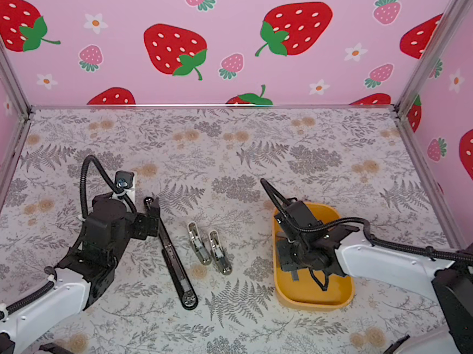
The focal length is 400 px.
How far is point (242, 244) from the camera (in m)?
0.949
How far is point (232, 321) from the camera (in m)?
0.843
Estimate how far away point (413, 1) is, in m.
1.011
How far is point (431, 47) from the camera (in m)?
1.094
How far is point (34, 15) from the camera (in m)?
1.027
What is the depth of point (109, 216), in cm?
66.1
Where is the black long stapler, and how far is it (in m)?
(189, 300), 0.851 m
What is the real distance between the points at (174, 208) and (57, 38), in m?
0.563
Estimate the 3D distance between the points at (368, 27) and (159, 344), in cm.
94.4
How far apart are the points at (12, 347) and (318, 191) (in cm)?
81.5
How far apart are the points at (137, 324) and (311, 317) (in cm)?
36.7
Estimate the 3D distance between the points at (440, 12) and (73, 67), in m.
1.010
